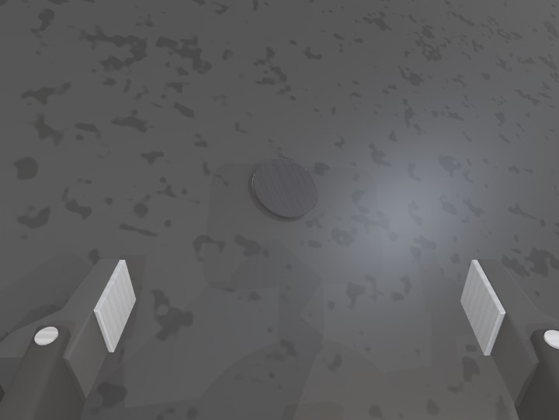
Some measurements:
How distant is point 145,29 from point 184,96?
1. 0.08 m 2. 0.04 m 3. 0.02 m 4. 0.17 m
2. 0.04 m

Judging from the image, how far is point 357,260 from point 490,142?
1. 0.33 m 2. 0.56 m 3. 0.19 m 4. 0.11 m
4. 0.11 m

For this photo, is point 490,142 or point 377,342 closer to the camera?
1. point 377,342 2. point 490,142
1. point 377,342

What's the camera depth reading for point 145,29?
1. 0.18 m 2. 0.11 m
1. 0.18 m

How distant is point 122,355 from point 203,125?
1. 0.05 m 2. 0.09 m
2. 0.09 m

